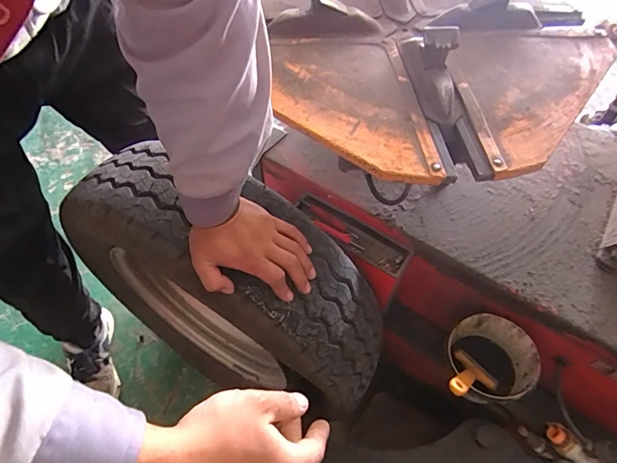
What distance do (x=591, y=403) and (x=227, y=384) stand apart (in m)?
0.686

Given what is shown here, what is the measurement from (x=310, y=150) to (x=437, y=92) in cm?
27.4

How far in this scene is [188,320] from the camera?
942 millimetres

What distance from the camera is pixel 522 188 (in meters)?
0.701

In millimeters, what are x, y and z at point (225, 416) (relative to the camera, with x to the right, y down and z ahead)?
(-58, 130, 287)

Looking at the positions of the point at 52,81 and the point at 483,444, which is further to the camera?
the point at 483,444

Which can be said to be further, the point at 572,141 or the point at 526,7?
the point at 572,141

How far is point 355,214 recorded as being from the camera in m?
0.675

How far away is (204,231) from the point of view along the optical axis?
0.496 metres

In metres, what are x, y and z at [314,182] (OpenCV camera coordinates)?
(0.010, -0.084, 0.708)

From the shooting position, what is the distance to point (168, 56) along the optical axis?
298 mm

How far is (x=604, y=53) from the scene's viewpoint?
60.7 cm

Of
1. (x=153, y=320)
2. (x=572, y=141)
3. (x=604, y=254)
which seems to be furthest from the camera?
(x=153, y=320)

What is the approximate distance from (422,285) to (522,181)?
253mm

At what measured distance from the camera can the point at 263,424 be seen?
293mm

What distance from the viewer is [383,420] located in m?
0.911

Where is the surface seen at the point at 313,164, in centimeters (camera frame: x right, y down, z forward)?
(0.8, -11.9, 72.7)

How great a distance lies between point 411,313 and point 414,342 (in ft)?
0.175

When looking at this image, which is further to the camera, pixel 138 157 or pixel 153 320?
pixel 153 320

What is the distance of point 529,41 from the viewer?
0.616 metres

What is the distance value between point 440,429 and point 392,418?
0.107 metres

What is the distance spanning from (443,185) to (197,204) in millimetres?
419

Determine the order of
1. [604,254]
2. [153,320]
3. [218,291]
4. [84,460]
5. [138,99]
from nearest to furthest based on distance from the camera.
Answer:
1. [84,460]
2. [218,291]
3. [604,254]
4. [138,99]
5. [153,320]
